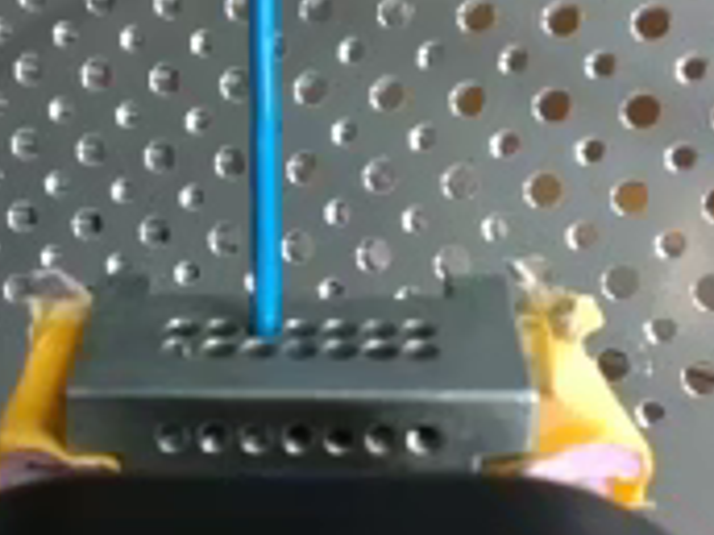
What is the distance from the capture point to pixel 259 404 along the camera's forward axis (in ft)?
0.363

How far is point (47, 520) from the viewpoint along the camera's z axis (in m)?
0.084

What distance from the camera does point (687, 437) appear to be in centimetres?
29.4

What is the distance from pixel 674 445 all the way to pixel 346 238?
0.093 m

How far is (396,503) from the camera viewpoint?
87mm

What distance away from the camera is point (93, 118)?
332mm

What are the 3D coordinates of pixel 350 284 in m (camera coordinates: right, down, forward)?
(-0.002, 0.004, 0.315)

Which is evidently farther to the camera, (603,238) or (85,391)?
(603,238)

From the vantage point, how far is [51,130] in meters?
0.336

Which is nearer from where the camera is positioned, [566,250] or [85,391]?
[85,391]

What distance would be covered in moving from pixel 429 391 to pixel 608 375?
0.197 m

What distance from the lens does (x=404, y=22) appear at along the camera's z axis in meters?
0.308

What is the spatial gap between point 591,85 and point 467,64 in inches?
1.18

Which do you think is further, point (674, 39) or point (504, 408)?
point (674, 39)

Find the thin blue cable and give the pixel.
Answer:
[263, 22]

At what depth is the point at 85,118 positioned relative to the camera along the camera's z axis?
0.333 meters

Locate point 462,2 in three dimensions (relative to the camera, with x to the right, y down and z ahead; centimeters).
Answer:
(2.5, -6.4, 30.3)

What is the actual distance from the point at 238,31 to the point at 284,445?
22.1 centimetres

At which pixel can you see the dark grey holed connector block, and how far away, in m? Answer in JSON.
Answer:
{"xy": [292, 358], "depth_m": 0.116}
